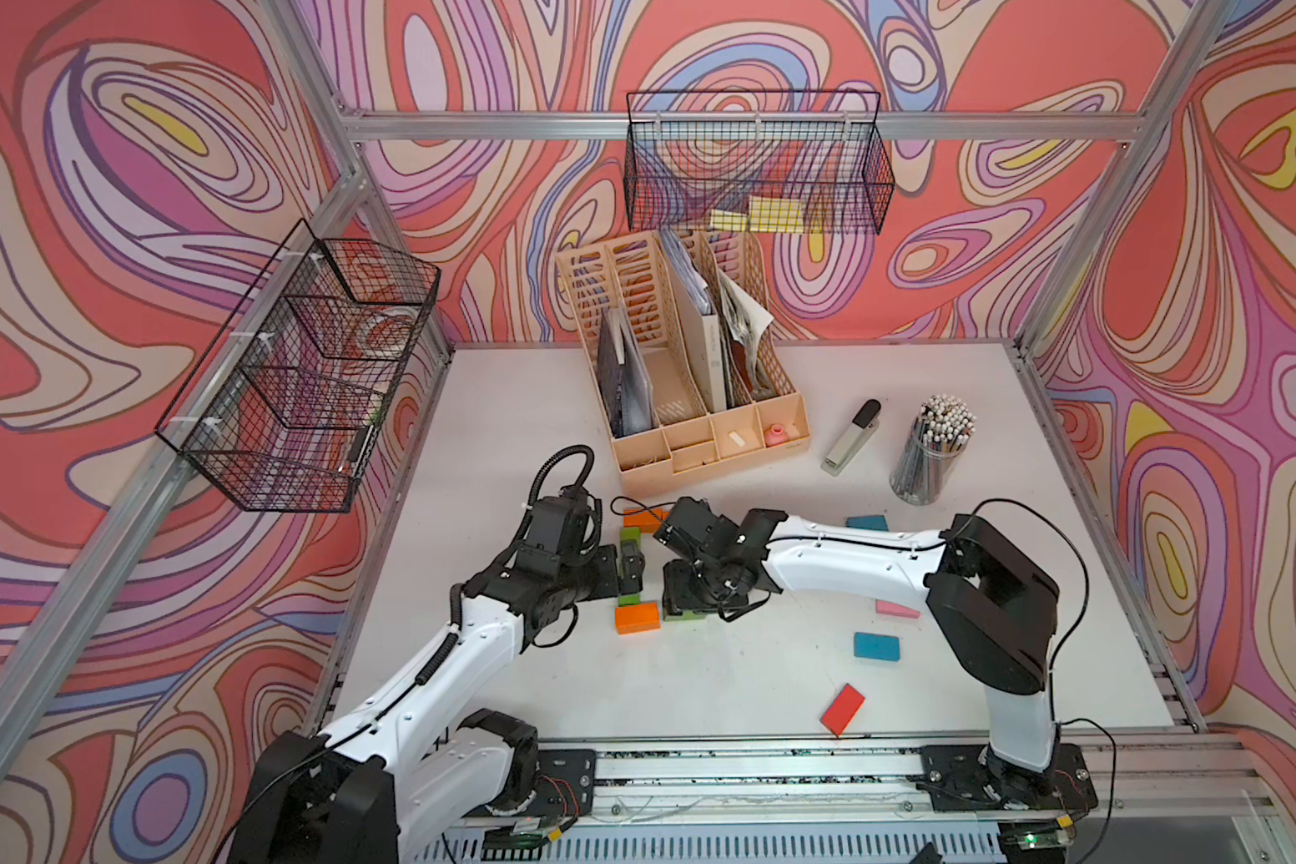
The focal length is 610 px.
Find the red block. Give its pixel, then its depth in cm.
(845, 704), 80.5 cm
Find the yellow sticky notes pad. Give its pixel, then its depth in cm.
(779, 215), 84.1 cm
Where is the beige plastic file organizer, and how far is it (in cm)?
(693, 372), 105.8 cm
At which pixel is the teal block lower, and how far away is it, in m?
(885, 649), 0.851 m
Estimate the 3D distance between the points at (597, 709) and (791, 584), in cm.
39.3
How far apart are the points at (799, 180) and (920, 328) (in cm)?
42.5
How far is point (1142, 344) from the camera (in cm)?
94.0
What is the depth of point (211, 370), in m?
0.683
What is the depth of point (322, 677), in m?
0.876
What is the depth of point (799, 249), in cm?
112.0
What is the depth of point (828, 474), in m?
1.036
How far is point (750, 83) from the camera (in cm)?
90.4
